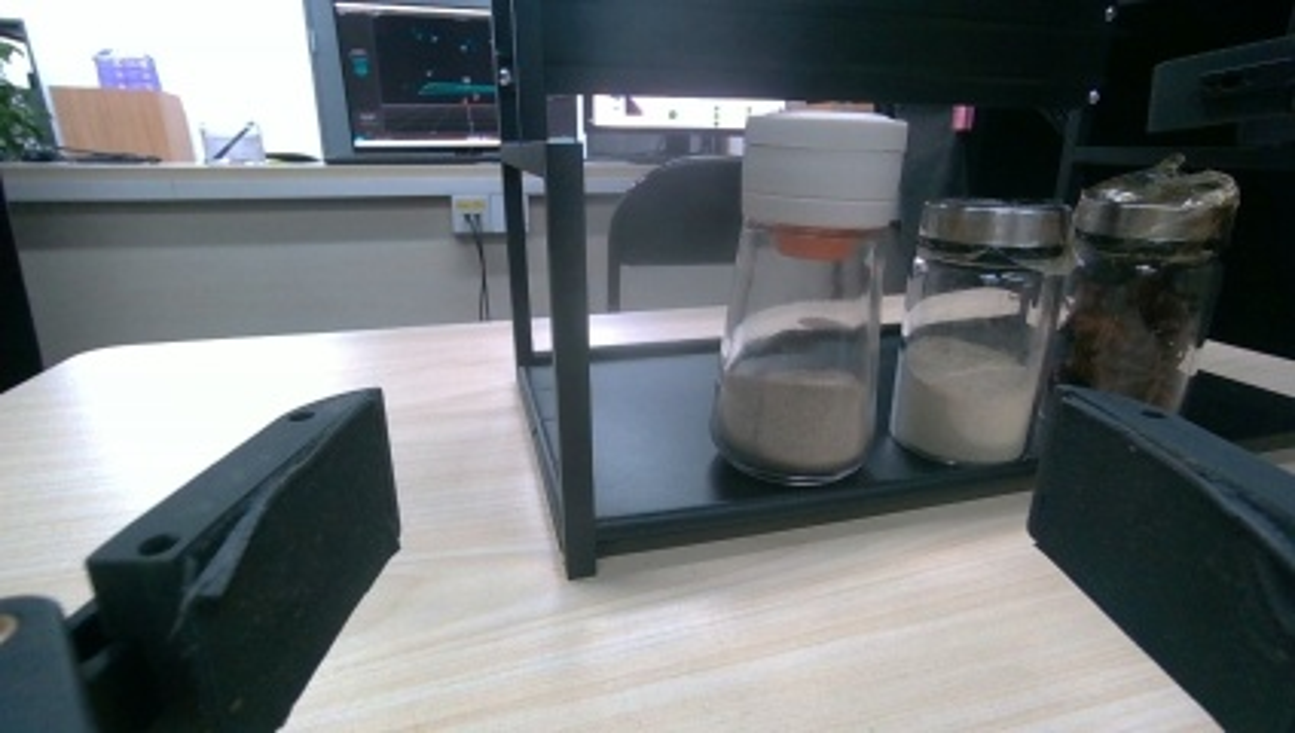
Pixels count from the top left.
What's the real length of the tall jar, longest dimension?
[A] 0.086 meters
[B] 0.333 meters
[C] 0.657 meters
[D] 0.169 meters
D
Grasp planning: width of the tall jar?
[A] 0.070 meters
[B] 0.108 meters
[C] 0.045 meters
A
